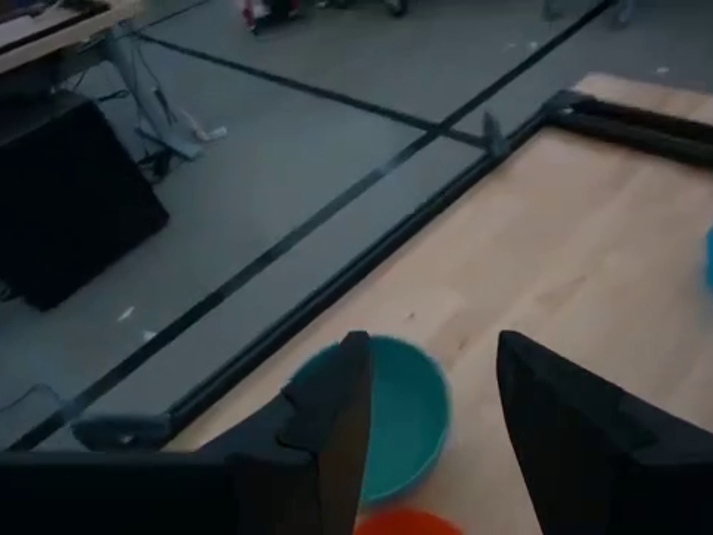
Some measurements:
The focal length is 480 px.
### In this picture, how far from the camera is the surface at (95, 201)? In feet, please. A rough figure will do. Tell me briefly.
The estimated depth of the surface at (95, 201) from the camera is 6 ft.

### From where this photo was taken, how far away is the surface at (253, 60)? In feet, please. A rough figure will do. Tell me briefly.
The z-distance from the camera to the surface at (253, 60) is 11 ft.

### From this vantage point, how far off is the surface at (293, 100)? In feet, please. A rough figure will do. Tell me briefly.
Looking through the camera, the surface at (293, 100) is about 9 ft away.

